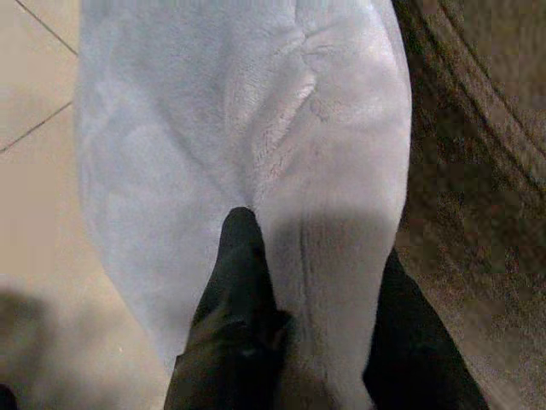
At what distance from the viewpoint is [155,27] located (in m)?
0.105

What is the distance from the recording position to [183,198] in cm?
11.0

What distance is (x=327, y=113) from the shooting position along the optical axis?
68 millimetres

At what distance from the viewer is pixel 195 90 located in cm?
10.3

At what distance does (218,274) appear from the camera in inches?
2.48

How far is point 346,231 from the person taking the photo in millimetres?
58

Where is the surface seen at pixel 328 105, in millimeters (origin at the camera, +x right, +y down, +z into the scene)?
(11, -19, 69)

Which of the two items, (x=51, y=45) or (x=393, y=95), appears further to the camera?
(x=51, y=45)

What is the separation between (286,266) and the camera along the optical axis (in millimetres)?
59

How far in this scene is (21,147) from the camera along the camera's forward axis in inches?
19.76

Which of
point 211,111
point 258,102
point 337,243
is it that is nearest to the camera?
point 337,243

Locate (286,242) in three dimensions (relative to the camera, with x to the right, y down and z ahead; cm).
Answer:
(0.2, 0.7, 6.1)

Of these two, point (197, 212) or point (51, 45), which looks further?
point (51, 45)

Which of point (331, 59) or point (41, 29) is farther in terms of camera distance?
point (41, 29)

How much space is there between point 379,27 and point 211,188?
6.1cm

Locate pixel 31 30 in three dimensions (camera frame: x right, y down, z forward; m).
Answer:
(-0.386, -0.274, 0.553)

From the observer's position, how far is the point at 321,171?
0.207 ft

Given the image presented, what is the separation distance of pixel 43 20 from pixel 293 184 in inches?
27.03

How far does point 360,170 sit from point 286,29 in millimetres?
42

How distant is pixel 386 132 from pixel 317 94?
0.64 inches

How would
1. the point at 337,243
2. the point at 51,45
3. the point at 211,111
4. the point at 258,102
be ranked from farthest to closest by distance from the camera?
the point at 51,45, the point at 211,111, the point at 258,102, the point at 337,243

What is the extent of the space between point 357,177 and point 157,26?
0.271 ft
